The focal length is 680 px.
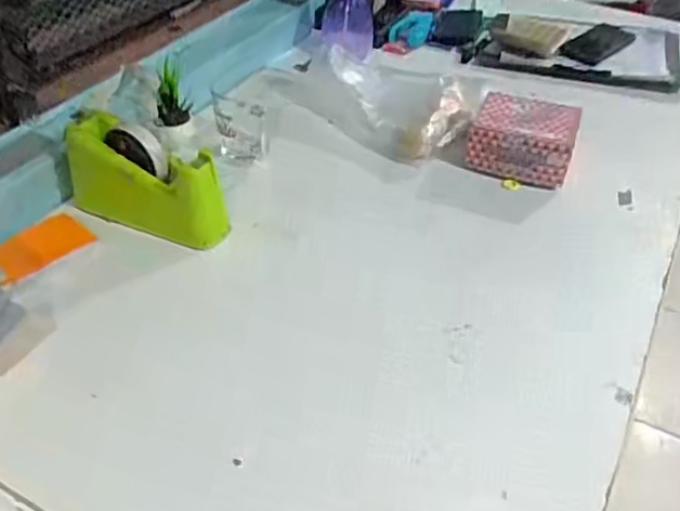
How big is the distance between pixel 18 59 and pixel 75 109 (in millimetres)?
108

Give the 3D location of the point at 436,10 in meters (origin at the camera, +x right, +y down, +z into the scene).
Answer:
(0.174, -0.441, 1.225)

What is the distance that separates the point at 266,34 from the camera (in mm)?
1068

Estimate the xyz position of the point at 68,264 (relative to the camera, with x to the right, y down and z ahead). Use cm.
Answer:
(-30.2, 1.0, 75.8)

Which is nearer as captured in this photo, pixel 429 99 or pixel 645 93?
pixel 429 99

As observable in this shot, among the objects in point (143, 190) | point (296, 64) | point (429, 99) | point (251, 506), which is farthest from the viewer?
point (296, 64)

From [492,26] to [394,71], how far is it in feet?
0.860

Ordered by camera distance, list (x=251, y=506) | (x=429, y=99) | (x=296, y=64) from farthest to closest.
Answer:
(x=296, y=64) → (x=429, y=99) → (x=251, y=506)

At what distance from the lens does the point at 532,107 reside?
3.077 feet

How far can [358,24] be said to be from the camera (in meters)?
1.099

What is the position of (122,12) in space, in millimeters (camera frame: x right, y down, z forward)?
(-310, -347, 971)

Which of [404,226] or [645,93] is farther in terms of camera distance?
[645,93]

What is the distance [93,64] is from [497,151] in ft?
1.837

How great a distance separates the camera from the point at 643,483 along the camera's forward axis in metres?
1.378

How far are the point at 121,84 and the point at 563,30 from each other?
0.803 meters

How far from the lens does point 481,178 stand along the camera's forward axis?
3.010 feet

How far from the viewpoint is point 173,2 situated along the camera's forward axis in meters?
1.056

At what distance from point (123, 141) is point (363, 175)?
31.9cm

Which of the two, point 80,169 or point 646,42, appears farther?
point 646,42

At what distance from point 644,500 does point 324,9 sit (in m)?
1.128

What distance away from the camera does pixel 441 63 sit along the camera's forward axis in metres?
1.081

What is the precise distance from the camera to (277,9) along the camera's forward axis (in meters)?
1.089

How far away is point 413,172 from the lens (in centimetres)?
92.2
